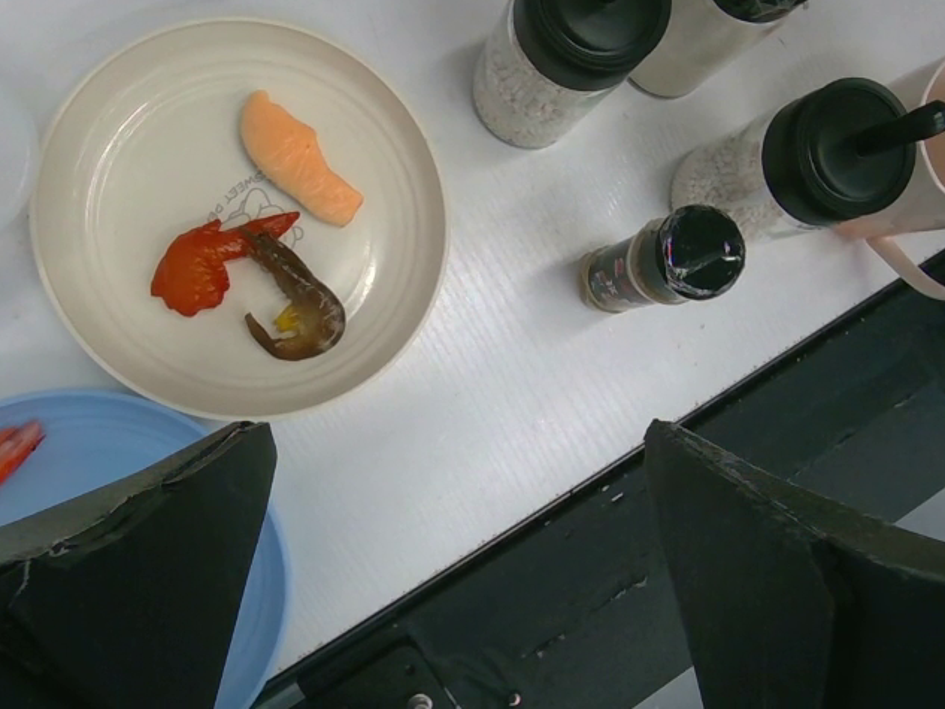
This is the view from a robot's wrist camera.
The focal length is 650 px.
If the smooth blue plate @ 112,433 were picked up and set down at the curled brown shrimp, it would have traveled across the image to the right.
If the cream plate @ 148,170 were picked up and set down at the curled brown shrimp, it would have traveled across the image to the right.
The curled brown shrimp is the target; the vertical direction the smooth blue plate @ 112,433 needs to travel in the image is up.
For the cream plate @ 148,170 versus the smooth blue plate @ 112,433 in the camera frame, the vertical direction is up.
